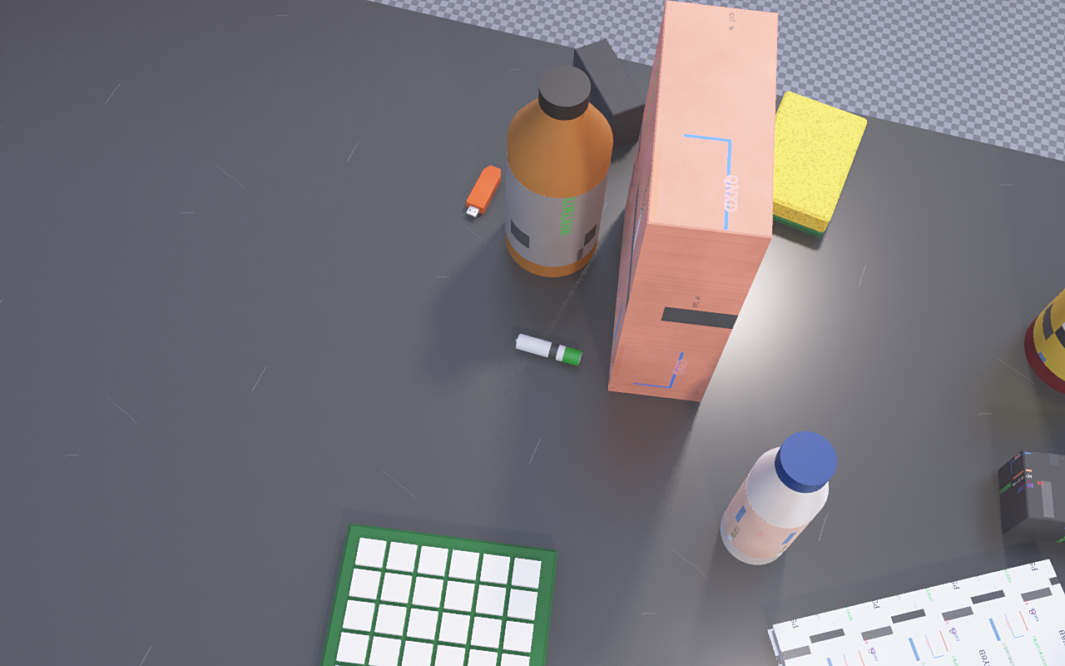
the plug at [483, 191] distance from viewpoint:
80.6 cm
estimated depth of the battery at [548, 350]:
75.0 cm
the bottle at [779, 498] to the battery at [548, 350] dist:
20.5 cm
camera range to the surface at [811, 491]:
59.1 cm
